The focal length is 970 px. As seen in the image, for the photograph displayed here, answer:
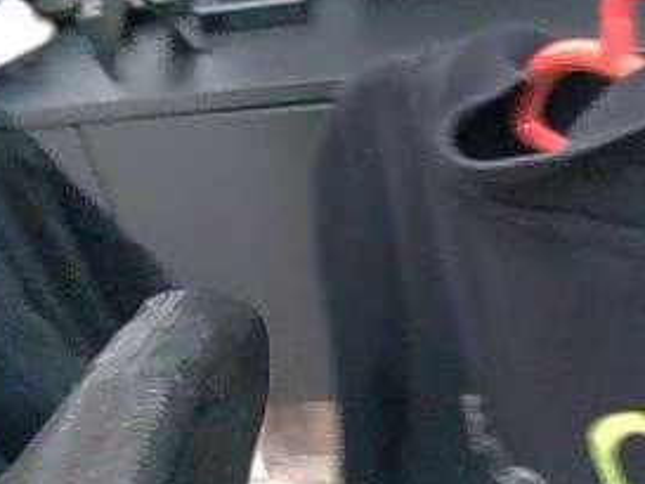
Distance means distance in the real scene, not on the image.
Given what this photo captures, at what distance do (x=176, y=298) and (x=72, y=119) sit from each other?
709 mm

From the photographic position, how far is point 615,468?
27.9 centimetres

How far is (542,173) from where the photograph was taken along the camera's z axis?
0.212 meters

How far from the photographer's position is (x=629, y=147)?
7.52 inches

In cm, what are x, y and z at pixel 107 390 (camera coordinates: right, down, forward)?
(-1.7, 1.2, 7.7)

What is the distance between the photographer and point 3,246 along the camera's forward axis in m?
0.295

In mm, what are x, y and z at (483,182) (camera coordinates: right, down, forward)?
(40, -14, 230)

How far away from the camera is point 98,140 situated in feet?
2.576

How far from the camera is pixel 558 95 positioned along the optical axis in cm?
22.7

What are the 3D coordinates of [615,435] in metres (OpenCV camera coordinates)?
(0.086, 0.056, 0.268)

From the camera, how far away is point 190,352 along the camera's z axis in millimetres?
82

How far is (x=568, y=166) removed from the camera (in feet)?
0.672

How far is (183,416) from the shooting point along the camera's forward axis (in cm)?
7.4
